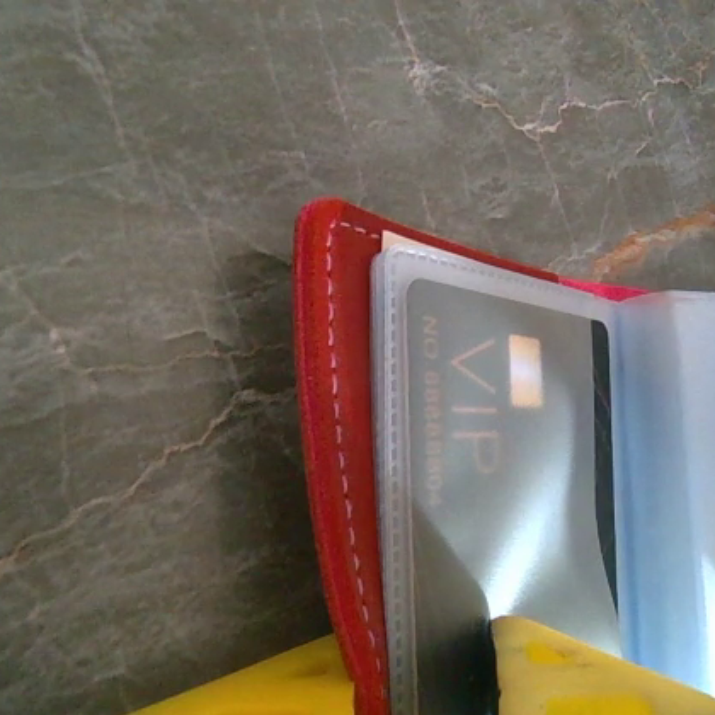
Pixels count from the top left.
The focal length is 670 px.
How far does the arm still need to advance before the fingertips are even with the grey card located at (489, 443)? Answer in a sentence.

To be level with the grey card located at (489, 443), the gripper must still advance 0.014 meters.

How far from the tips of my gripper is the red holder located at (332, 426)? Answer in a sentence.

The gap between the jaw tips and the red holder located at (332, 426) is about 0.039 meters.

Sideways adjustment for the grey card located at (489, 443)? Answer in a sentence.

The lateral offset of the grey card located at (489, 443) from the gripper fingertips is 0.007 meters to the right.

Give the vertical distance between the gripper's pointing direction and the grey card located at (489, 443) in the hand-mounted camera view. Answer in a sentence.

The gripper-frame vertical offset from the gripper line to the grey card located at (489, 443) comes out to 0.027 meters up.

